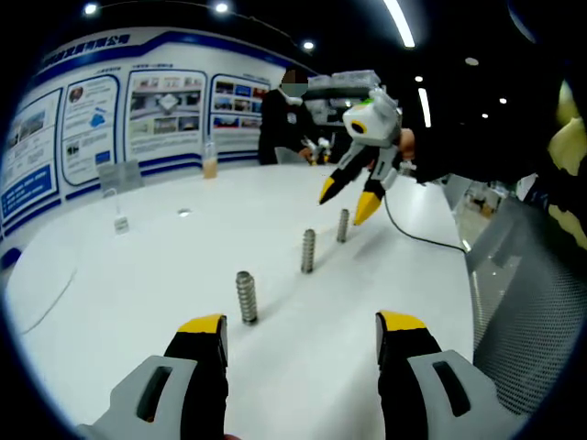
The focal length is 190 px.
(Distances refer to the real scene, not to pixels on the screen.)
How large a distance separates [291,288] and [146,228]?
1.137 feet

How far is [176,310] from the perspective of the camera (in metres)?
0.16

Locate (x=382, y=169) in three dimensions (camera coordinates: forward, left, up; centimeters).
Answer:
(25.2, -12.1, 8.0)

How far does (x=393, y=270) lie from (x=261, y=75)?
2.93 meters

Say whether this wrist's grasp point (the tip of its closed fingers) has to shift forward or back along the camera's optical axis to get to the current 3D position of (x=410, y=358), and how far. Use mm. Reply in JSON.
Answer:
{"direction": "back", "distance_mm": 59}

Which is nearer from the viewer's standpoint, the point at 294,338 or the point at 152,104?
the point at 294,338

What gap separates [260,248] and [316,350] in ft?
0.61

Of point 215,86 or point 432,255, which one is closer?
point 432,255

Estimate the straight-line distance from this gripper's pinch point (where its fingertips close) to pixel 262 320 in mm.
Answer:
77

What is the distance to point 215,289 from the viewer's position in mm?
206

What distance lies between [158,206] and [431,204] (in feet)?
3.12

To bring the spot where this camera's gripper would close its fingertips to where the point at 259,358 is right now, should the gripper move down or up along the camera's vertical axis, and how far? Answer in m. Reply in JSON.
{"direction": "down", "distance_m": 0.053}

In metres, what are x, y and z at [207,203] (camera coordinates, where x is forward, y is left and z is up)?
(0.489, 0.246, 0.058)

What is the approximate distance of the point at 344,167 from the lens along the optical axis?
0.31m

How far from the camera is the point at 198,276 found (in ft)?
0.73

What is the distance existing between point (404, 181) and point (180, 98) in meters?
2.25

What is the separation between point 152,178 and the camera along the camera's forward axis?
1.57 meters

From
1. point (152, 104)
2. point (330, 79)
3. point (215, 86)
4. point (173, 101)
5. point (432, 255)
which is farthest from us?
point (330, 79)

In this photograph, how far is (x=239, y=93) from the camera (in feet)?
6.56

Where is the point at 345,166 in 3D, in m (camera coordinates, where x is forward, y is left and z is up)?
(0.309, -0.079, 0.099)

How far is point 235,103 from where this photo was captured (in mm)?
2010

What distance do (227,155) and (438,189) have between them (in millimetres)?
2264

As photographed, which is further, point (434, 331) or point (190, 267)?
point (190, 267)

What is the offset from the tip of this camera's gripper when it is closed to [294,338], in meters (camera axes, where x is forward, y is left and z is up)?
(0.039, 0.006, -0.044)

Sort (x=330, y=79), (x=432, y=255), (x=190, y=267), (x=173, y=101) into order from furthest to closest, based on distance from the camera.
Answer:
(x=330, y=79) > (x=173, y=101) > (x=432, y=255) > (x=190, y=267)

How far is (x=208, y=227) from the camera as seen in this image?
1.162 feet

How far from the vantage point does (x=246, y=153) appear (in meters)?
2.42
